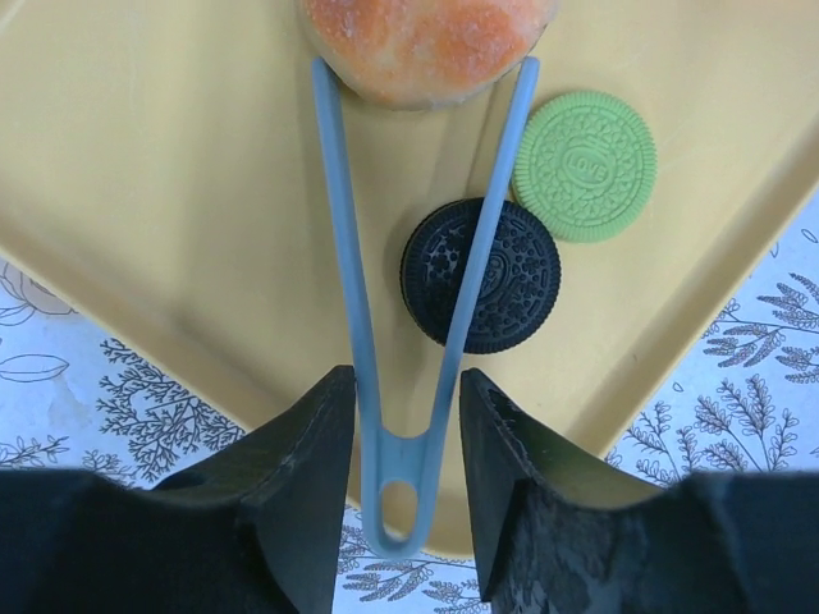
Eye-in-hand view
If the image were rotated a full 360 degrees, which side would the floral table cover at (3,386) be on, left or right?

Left.

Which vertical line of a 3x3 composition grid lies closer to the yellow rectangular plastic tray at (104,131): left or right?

Left.

